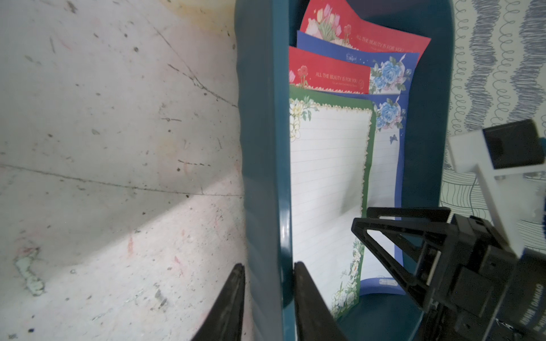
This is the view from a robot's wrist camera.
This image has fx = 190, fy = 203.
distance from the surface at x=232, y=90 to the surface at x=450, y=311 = 8.9in
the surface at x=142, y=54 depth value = 4.2in
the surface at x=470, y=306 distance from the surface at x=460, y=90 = 16.3in
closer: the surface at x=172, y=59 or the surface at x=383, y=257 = the surface at x=172, y=59
